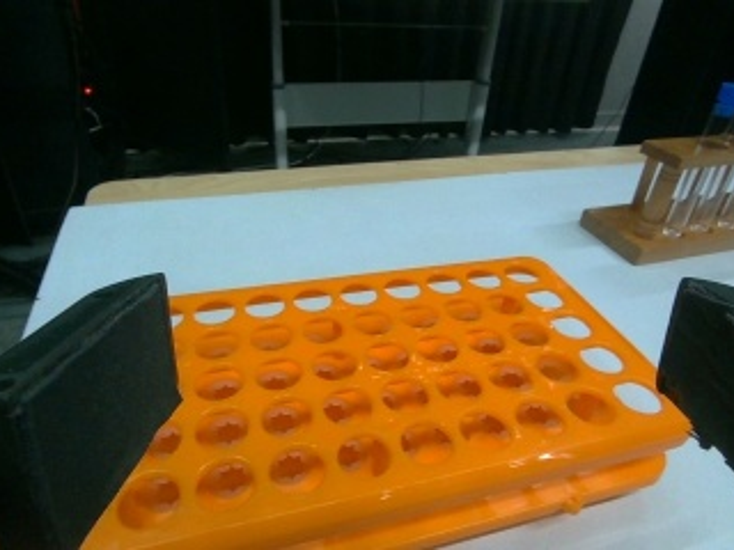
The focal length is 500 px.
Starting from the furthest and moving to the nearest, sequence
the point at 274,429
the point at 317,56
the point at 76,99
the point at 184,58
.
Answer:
1. the point at 317,56
2. the point at 184,58
3. the point at 76,99
4. the point at 274,429

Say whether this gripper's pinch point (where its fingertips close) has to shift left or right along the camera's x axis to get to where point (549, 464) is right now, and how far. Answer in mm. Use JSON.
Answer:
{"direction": "right", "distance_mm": 54}

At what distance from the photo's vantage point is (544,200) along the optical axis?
46.4cm

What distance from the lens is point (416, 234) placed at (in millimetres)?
396

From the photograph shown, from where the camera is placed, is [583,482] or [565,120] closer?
[583,482]

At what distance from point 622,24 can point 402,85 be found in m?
1.419

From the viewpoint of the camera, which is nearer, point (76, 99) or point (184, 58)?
point (76, 99)

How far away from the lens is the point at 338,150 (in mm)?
2236

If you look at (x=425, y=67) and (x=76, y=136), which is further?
(x=425, y=67)

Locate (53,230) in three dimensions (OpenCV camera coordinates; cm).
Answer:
(-85.1, -12.2, 135.1)

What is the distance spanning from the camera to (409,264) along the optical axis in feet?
1.179

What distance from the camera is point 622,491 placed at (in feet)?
0.655

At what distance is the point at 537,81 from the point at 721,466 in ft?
8.441

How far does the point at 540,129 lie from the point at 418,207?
2.473 meters

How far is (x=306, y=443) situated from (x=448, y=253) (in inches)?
9.17

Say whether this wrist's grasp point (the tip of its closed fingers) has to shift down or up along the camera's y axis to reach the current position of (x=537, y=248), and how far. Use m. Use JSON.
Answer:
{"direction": "up", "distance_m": 0.028}

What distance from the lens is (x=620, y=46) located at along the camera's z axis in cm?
254.3

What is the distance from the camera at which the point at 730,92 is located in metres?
0.336

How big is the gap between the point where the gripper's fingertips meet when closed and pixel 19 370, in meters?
0.075

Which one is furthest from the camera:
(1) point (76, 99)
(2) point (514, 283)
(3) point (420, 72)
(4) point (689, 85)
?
(3) point (420, 72)

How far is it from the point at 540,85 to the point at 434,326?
260.9cm

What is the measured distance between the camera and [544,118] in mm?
2608

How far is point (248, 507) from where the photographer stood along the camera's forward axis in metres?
0.153

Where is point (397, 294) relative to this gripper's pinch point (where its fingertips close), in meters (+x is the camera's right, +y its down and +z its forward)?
(0.007, 0.003, 0.155)

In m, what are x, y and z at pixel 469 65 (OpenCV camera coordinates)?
(0.461, -0.945, 2.238)

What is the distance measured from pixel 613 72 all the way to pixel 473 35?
958 mm

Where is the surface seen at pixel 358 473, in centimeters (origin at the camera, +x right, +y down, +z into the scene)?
(-0.3, 6.7, 16.7)
